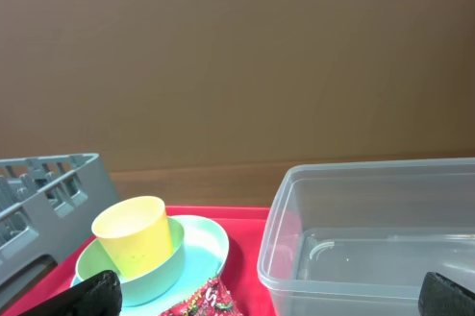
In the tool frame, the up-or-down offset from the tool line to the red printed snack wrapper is 17.0 cm down.
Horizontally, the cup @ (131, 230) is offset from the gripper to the left.
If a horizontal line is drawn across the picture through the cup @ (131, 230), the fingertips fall below it.
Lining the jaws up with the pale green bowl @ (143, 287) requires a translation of 12.9 cm left and 16.5 cm down.
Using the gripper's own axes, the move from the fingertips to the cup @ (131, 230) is 15.0 cm left, 12.5 cm down and 20.3 cm forward.
